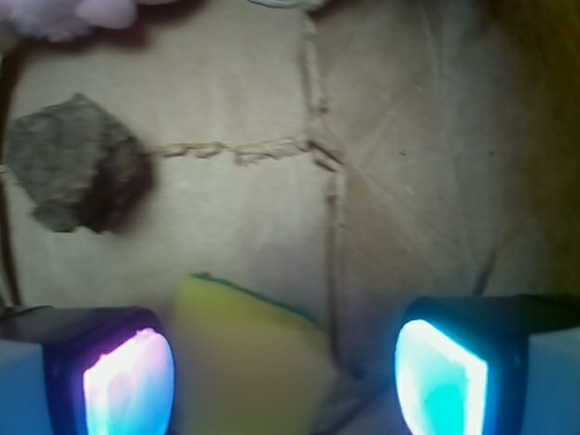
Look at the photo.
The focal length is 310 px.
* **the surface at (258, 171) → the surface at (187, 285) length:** 4.3 cm
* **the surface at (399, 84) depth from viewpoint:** 10.8 cm
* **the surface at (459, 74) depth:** 10.9 cm
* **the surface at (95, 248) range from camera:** 9.3 cm
